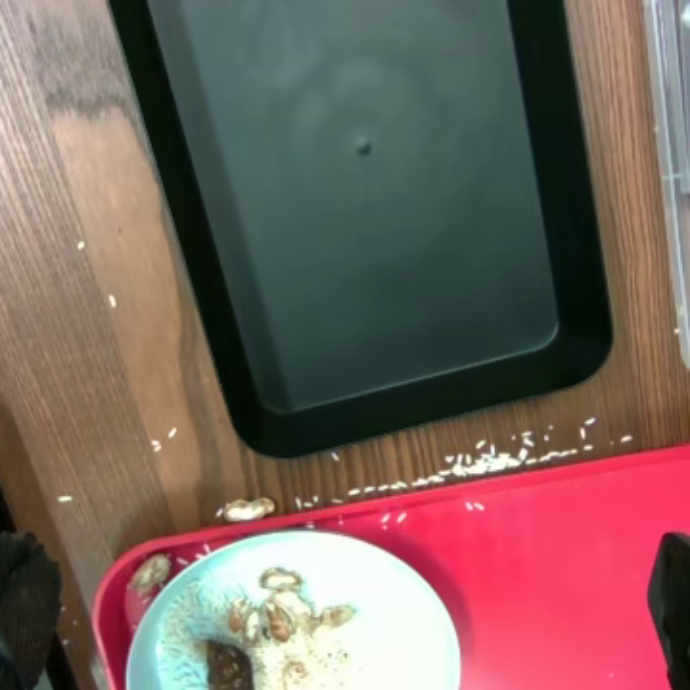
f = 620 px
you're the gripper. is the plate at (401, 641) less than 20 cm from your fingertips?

Nope

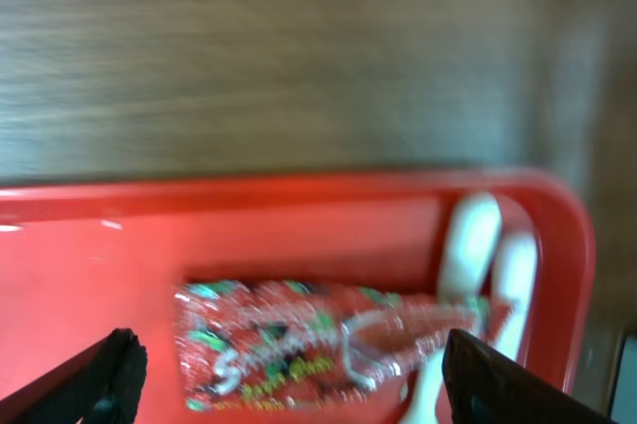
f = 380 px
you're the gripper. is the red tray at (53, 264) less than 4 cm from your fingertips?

Nope

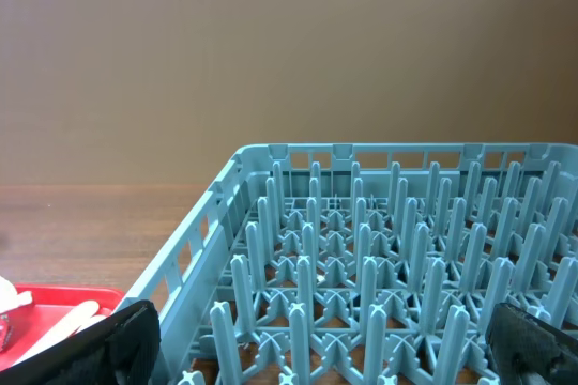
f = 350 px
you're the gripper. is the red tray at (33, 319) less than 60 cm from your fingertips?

Yep

